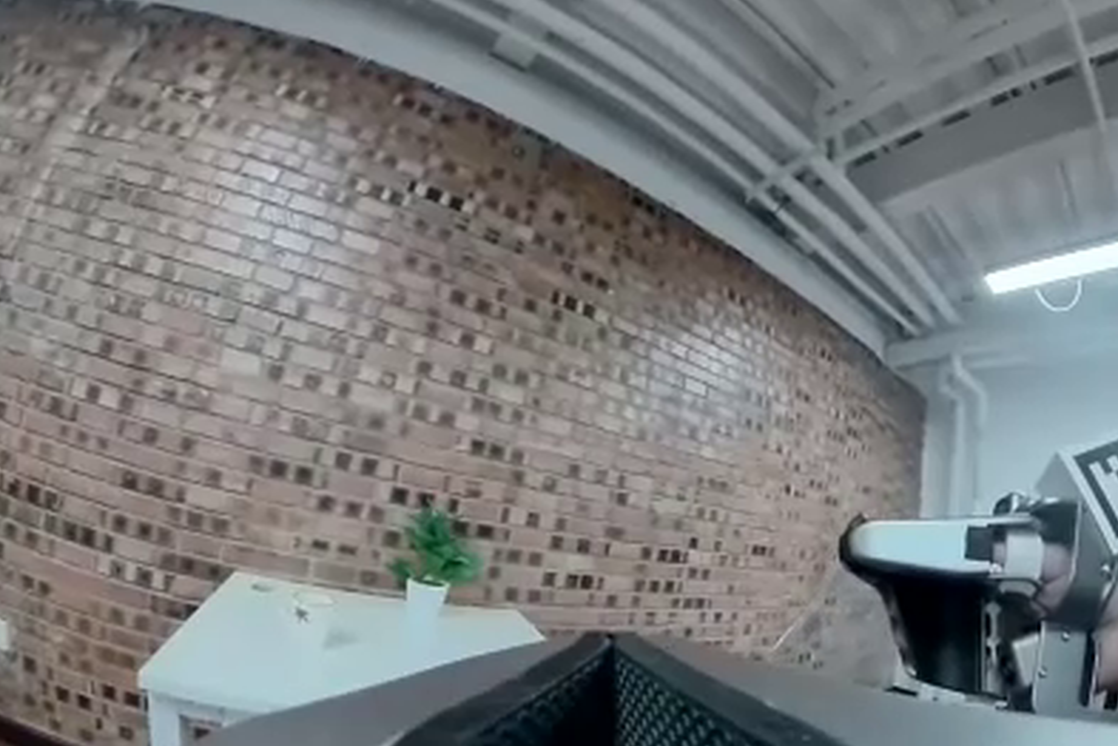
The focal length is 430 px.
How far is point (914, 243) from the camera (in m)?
2.133
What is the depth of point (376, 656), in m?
0.733
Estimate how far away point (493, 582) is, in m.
1.227
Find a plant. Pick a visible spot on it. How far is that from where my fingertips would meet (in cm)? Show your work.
Where the fingertips would meet: at (632, 632), depth ≈ 11.0 cm
Plant: at (436, 559), depth ≈ 100.8 cm
Ahead = object depth − fingertip depth = 100.8 − 11.0 = 89.8 cm
Right of the fingertips ≈ -42.2 cm
Down from the fingertips ≈ 25.6 cm
Straight-line distance = √(ahead² + right² + down²) = √(89.8² + (-42.2)² + 25.6²) = 102.5 cm
